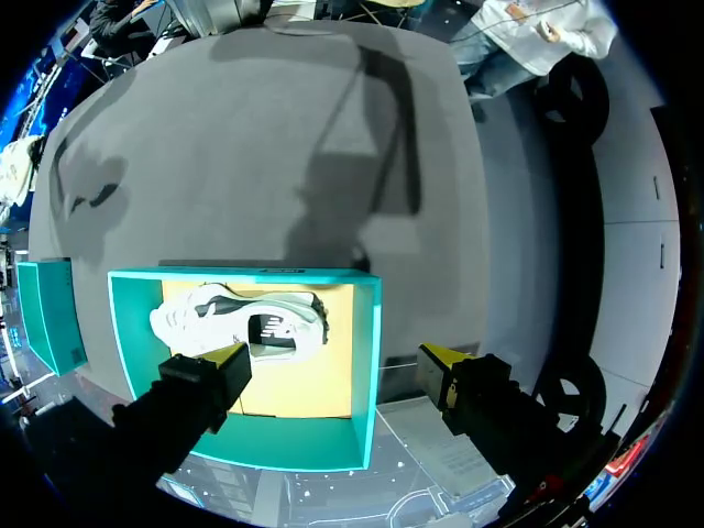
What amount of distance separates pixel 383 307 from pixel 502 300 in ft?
4.057

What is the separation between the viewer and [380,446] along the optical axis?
398 mm

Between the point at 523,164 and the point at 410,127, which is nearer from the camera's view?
the point at 410,127

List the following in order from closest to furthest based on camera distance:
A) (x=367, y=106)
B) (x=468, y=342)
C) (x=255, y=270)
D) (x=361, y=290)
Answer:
(x=255, y=270), (x=361, y=290), (x=367, y=106), (x=468, y=342)

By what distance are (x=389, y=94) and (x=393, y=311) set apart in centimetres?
42.1

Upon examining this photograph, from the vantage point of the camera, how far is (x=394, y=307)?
1.272ft

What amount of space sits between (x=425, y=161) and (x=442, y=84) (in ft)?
0.771

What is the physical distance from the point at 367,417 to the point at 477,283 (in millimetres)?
324

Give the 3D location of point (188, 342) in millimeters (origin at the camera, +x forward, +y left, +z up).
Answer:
(269, 225, -115)

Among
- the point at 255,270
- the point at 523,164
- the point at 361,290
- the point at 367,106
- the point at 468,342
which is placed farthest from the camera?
the point at 523,164

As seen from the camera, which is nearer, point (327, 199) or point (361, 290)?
point (361, 290)

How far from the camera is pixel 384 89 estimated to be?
36.6 cm

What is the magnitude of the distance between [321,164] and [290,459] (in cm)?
48.5

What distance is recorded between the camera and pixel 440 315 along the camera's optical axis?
1.311ft

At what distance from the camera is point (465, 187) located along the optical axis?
39.5 cm

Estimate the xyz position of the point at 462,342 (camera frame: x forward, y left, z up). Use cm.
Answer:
(41.1, -24.1, -16.2)

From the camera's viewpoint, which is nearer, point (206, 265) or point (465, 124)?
point (206, 265)

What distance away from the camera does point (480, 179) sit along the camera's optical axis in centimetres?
39.9

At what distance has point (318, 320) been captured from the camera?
0.286 m

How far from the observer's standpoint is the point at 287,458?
264 millimetres

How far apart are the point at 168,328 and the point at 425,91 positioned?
650 mm

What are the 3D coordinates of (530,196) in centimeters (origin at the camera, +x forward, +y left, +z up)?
(119.7, -131.4, 47.1)

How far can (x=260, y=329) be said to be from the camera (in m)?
0.313
